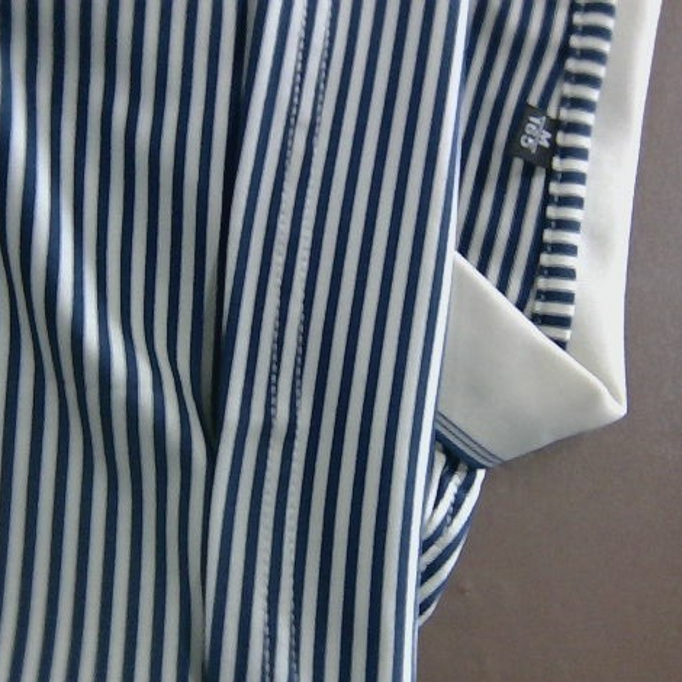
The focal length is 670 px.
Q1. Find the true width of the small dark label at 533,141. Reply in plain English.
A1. Looks like 11 mm.

